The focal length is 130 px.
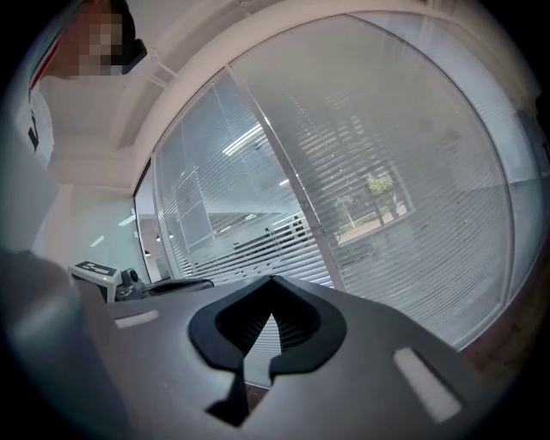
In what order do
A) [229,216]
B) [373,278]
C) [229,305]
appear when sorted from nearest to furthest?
1. [229,305]
2. [373,278]
3. [229,216]

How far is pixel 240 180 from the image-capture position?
0.481 metres

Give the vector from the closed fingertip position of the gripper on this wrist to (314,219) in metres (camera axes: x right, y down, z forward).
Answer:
(0.127, -0.046, 0.276)

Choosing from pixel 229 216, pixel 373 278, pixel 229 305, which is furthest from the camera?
pixel 229 216

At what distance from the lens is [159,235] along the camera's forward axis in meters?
0.715

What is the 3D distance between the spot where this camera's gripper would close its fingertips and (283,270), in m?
0.344

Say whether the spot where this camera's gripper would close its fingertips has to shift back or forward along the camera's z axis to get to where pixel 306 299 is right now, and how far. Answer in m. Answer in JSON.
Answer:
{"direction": "back", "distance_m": 0.037}

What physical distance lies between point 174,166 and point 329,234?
3.003ft

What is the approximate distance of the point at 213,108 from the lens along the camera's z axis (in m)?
0.545

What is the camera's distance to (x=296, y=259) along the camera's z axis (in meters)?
0.406

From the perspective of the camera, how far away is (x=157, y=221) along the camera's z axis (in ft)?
2.416

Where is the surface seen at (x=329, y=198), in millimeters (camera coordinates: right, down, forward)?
(160, -57, 365)

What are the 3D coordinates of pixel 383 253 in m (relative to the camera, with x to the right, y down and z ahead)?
(0.316, 0.107, 0.306)

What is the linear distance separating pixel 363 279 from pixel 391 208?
22.6cm

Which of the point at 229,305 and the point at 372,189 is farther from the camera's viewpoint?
the point at 372,189

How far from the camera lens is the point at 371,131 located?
302 mm

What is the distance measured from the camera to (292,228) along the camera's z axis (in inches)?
16.17

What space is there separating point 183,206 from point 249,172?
0.443 m

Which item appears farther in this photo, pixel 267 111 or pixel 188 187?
pixel 188 187

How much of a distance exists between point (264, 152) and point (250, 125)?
0.152 m

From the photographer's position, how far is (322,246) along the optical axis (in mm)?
375

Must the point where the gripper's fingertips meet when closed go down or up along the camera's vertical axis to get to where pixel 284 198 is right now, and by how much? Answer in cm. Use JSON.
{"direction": "up", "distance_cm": 11.3}

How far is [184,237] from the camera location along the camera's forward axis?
2.028 feet

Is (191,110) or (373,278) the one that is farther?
(191,110)

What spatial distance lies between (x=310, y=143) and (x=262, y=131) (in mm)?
197

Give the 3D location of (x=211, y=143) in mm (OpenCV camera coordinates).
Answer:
(-307, -353, 539)

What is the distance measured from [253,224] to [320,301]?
1.352 feet
